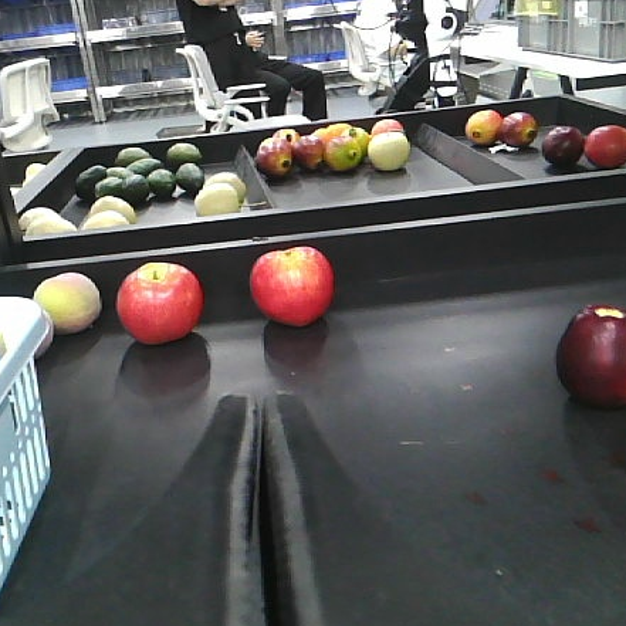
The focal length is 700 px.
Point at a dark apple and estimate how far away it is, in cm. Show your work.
Pixel: (606, 352)
Endpoints: (606, 305), (606, 408)
Apparent size = 408 - 305 = 103 px
Actual size ≈ 8.3 cm
Depth = focal length × actual size / apparent size = 700 × 8.3 / 103 = 56.4 cm
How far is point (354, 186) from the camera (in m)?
1.340
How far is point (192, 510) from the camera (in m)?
0.080
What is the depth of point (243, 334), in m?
0.809
